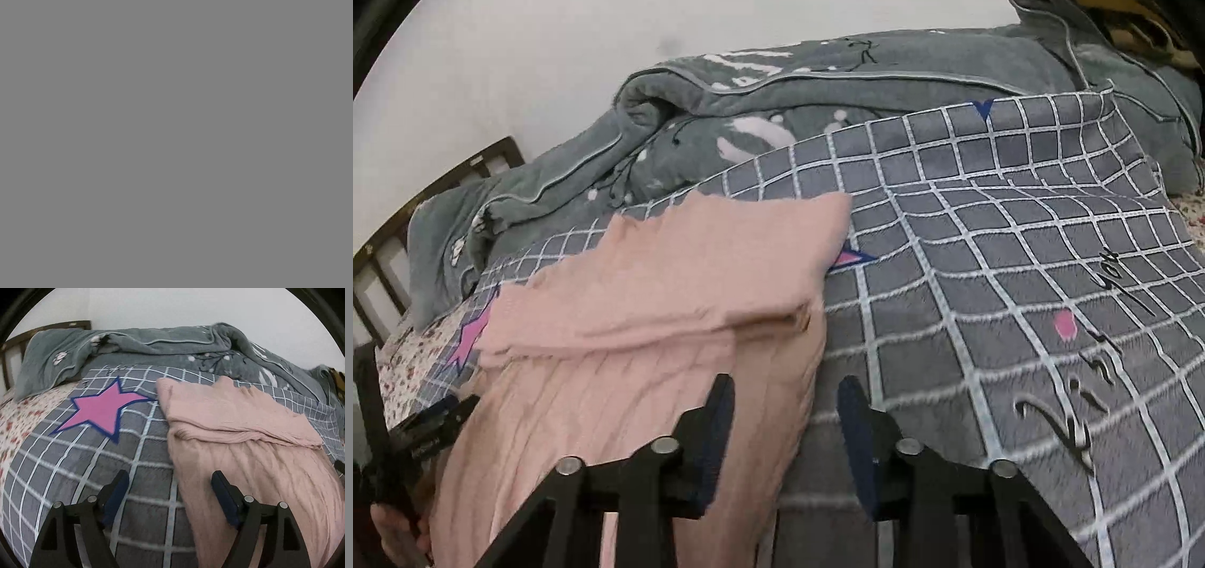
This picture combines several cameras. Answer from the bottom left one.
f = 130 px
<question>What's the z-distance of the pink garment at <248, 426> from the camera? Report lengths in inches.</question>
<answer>5.9</answer>
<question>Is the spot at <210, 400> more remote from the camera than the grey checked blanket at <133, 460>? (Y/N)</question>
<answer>Y</answer>
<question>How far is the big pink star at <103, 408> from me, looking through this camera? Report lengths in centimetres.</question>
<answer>19.0</answer>
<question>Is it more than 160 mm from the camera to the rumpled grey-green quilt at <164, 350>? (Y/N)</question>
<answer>Y</answer>
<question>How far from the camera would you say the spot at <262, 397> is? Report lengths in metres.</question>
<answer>0.278</answer>
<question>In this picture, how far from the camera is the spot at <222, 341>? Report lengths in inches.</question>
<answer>12.4</answer>
